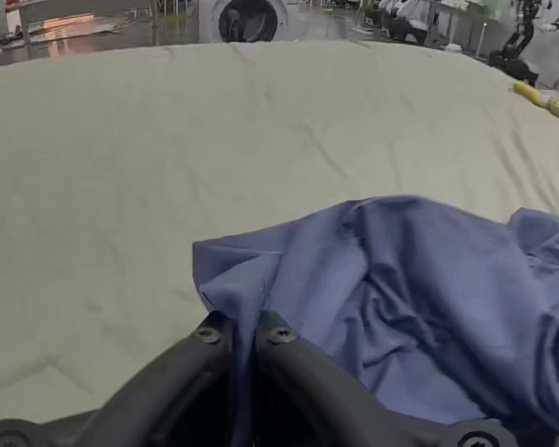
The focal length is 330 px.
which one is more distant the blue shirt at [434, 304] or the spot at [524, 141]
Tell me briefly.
Probably the spot at [524, 141].

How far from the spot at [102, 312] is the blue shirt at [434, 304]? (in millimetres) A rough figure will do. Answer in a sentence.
I get 208 mm.

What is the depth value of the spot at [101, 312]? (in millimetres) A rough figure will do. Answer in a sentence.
Its depth is about 200 mm.

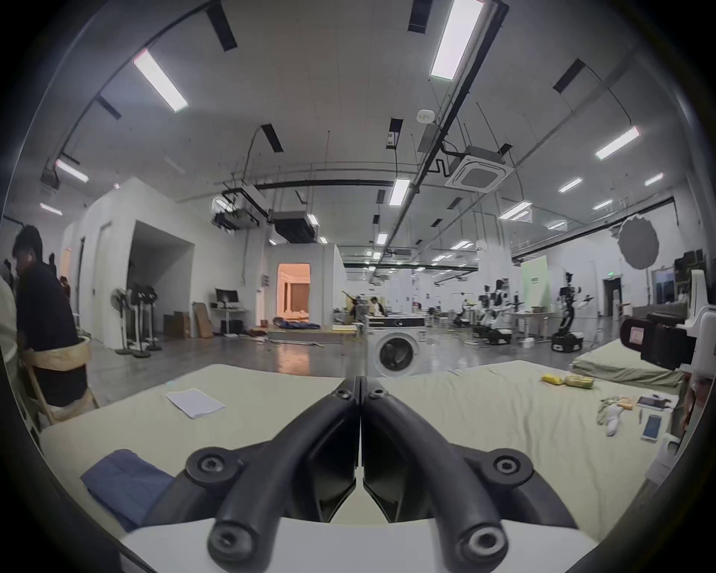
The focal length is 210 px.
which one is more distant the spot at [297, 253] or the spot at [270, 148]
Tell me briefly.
Probably the spot at [297, 253].

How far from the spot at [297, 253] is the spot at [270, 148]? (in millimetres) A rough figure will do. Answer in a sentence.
I get 3590 mm.

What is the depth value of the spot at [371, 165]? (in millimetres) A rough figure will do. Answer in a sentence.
Its depth is about 5842 mm.

